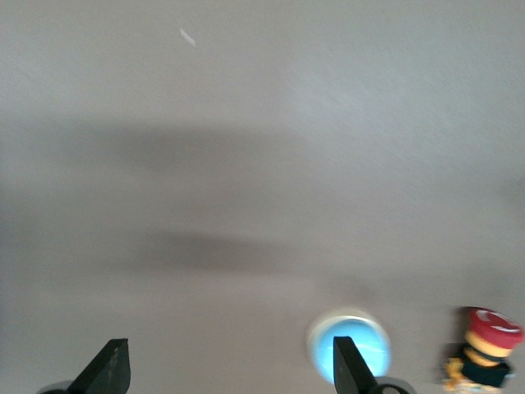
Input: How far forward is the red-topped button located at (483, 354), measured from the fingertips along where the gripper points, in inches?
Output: 3.9
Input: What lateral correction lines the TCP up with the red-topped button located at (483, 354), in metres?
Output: 0.193 to the right
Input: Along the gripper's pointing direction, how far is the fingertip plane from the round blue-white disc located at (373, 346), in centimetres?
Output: 10.0
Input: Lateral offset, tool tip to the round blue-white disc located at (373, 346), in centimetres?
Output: 10.5 to the right
